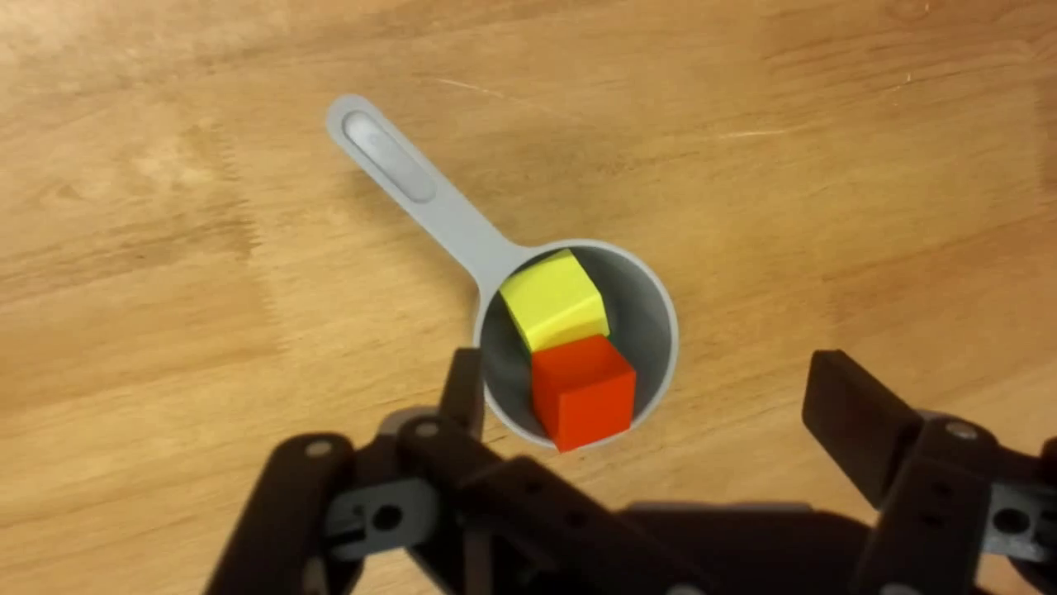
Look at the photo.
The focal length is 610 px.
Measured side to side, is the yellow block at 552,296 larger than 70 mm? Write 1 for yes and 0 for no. 0
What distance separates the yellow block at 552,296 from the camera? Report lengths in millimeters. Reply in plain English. Its depth is about 241 mm.
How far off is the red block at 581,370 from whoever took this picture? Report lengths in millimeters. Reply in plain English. Estimated at 234 mm.
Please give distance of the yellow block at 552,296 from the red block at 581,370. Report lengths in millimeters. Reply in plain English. About 32 mm.
